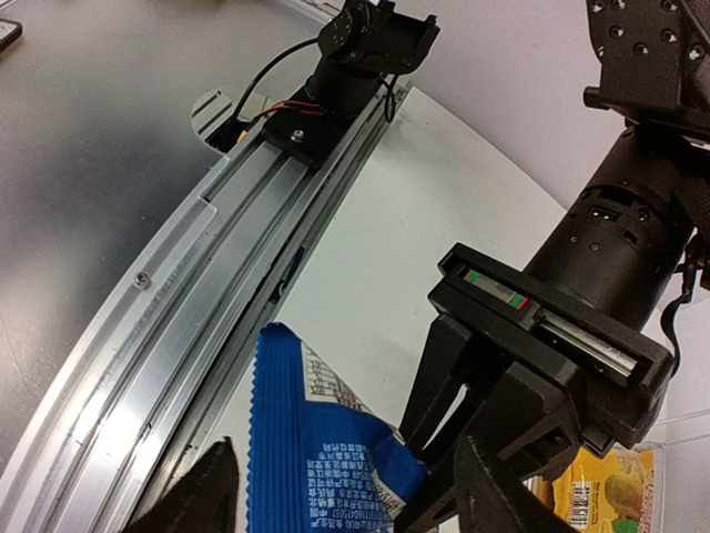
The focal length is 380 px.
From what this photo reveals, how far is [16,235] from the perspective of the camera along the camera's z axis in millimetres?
220

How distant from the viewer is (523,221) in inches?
19.40

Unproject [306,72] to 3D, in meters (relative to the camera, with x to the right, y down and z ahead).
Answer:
(-0.049, -0.236, 0.421)

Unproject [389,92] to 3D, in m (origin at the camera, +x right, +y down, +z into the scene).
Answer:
(0.055, -0.226, 0.458)

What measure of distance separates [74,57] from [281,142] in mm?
266

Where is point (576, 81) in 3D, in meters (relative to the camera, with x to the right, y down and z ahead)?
(0.314, -0.255, 0.417)

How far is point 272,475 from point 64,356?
222 mm

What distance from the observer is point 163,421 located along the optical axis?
222 millimetres

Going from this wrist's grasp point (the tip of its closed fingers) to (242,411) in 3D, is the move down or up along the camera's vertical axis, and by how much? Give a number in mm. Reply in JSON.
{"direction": "down", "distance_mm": 53}

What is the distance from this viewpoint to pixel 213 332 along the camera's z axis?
0.26m

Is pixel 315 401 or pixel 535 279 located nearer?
pixel 315 401

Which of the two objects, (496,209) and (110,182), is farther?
(496,209)

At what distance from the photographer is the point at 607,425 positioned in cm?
10.1

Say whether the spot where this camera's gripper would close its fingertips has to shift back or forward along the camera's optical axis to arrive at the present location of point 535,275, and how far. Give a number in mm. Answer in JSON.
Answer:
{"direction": "forward", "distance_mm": 36}

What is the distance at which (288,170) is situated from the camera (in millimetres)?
348

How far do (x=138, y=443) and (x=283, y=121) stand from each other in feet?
1.01

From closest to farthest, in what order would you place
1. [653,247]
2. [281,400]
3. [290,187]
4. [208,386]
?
[281,400], [653,247], [208,386], [290,187]

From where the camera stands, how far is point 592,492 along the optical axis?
264mm

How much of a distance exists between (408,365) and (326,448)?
254 millimetres

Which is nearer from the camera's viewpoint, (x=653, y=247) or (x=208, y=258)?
(x=653, y=247)

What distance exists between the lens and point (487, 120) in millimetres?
528

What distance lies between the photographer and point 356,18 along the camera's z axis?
273 millimetres

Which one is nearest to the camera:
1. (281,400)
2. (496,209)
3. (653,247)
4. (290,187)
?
(281,400)

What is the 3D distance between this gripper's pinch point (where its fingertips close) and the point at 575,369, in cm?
7.1

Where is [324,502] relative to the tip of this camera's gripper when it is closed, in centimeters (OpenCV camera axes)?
(-0.5, 0.1, -1.9)

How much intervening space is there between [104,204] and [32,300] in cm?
9.6

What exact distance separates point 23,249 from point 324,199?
272 mm
